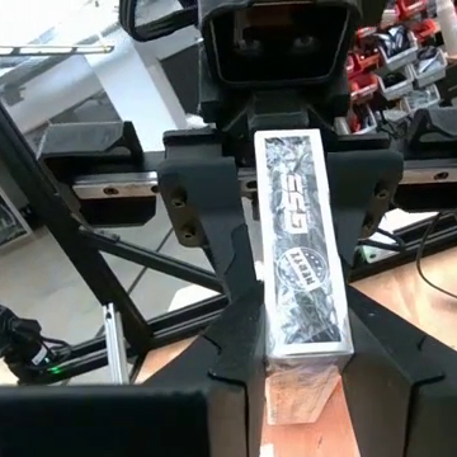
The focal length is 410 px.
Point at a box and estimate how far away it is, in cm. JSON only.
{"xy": [309, 351], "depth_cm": 8.9}
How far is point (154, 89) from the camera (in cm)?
485.6
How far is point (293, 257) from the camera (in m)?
0.102
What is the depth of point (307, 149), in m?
0.118
